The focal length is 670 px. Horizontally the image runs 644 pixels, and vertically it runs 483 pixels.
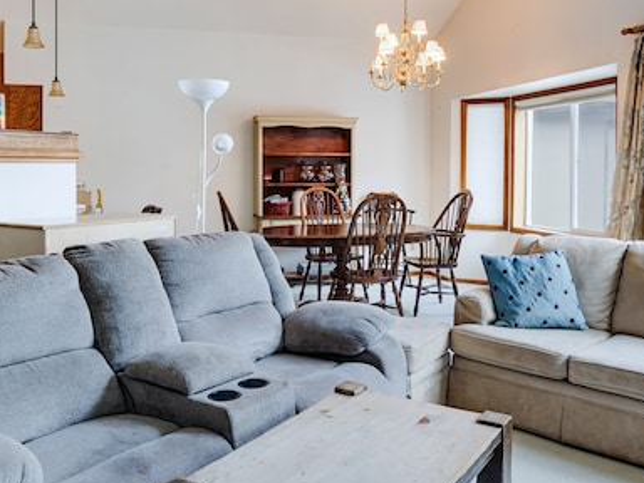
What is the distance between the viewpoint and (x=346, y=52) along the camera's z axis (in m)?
7.35

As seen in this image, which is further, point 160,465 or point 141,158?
point 141,158

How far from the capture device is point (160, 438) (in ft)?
6.65

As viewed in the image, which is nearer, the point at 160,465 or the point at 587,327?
the point at 160,465

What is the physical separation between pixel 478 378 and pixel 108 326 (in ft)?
5.89

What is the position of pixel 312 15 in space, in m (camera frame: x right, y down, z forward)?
(-0.08, -2.30, 7.04)

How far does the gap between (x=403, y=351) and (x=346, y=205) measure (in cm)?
427

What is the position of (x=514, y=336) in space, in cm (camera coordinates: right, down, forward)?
(92, 46, 315)

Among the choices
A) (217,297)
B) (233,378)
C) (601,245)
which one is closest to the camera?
(233,378)

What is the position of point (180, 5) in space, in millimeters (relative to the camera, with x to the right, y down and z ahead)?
(-1365, -2285, 6808)

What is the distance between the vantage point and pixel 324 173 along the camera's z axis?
7.31 meters

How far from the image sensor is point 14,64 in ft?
22.6

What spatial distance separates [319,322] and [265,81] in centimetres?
476

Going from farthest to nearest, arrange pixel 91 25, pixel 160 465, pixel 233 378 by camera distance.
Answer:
pixel 91 25, pixel 233 378, pixel 160 465

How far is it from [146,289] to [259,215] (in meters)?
4.49

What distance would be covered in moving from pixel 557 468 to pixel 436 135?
5151mm

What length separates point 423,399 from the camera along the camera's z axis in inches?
125

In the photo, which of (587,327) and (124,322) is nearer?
(124,322)

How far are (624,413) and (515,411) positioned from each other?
53cm

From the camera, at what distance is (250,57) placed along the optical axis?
717 cm

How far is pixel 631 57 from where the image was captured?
4830mm

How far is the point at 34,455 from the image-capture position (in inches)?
71.6

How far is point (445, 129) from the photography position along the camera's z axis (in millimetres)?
7245
